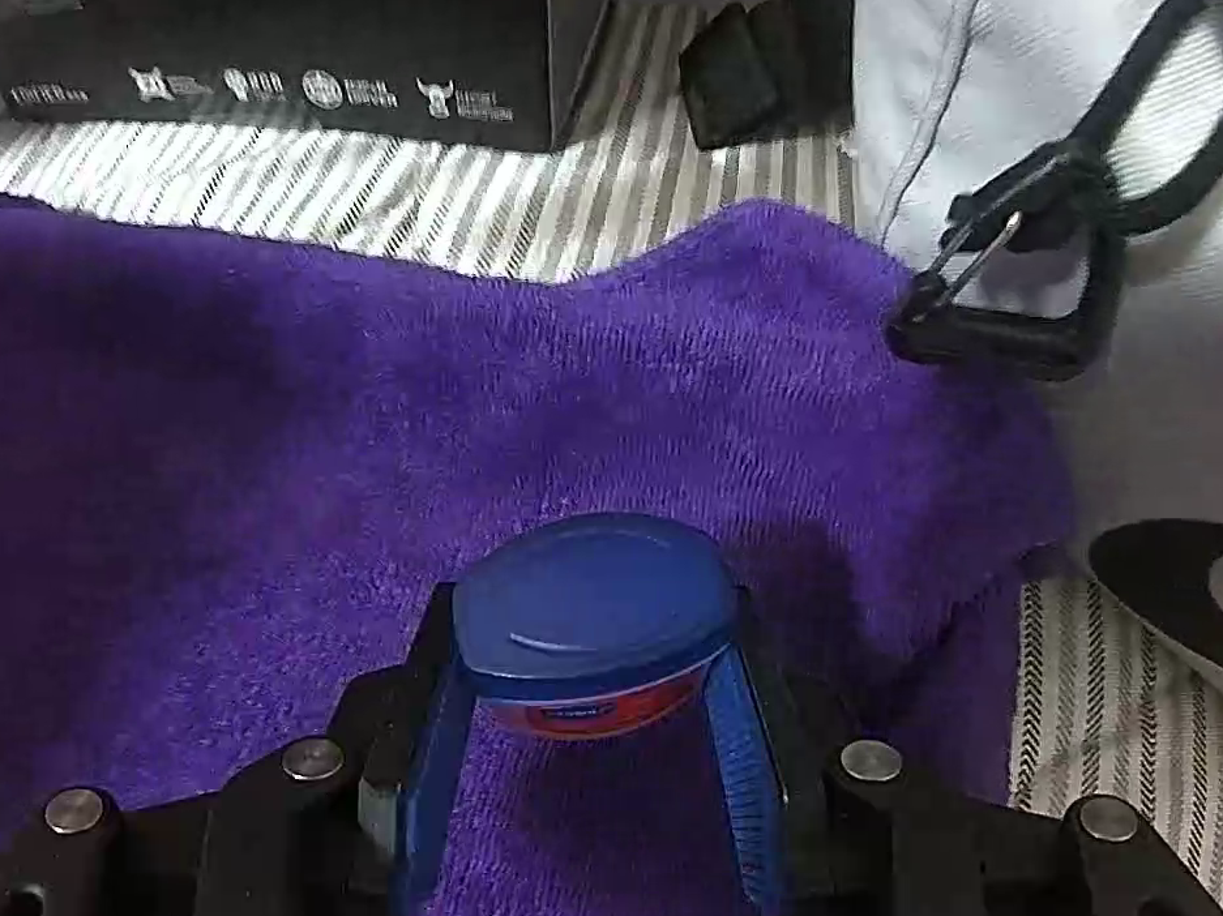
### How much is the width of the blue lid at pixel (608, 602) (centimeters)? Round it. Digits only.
4

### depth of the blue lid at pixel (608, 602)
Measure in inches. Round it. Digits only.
4

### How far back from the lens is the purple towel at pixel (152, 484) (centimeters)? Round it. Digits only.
15

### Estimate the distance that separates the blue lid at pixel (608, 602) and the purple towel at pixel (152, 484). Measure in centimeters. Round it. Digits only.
11

